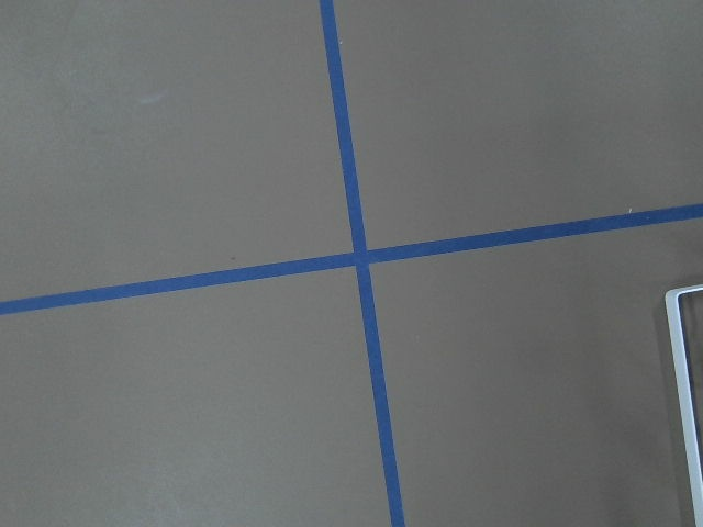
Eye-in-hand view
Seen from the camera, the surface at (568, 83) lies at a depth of 37.1 cm.
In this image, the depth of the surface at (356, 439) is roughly 39.0 cm.
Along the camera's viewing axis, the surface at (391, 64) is 37.9 cm out.
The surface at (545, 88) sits 37.2 cm from the camera.
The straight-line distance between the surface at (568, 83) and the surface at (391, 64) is 13.0 cm.
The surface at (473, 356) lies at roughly 38.2 cm from the camera.
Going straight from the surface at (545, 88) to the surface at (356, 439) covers 29.7 cm.
